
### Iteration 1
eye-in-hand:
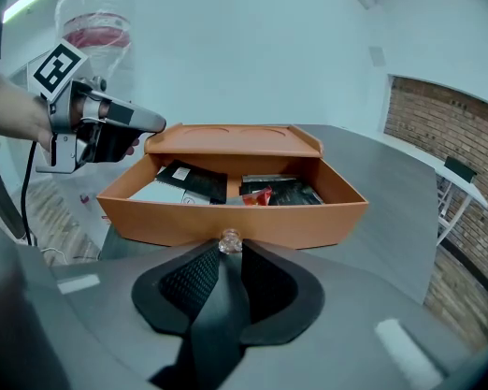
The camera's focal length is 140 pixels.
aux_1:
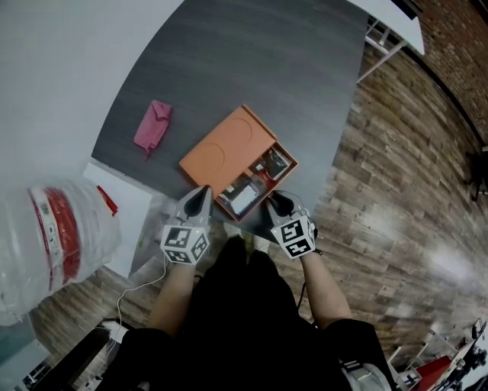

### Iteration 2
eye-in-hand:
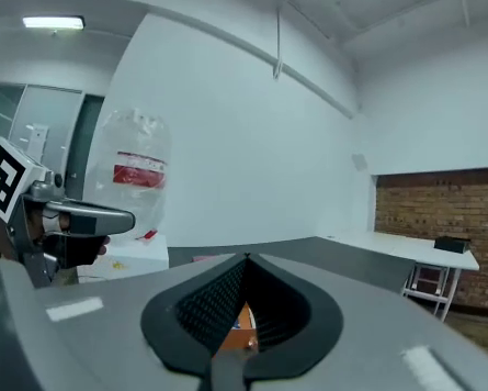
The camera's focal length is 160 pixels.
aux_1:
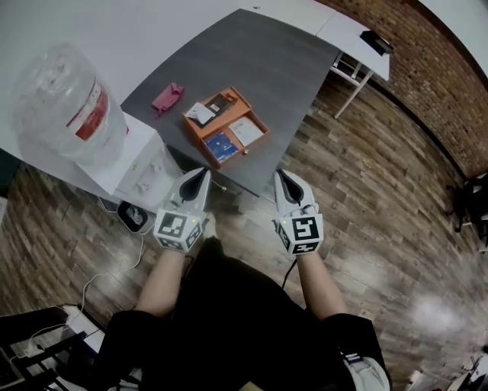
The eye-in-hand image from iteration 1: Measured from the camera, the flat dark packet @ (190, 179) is 16.4 centimeters away.
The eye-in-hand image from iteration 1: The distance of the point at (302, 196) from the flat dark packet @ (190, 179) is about 13.8 centimeters.
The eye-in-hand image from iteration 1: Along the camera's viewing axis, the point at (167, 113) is 50.6 centimeters out.
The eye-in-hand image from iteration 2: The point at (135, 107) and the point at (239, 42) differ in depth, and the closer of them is the point at (135, 107).
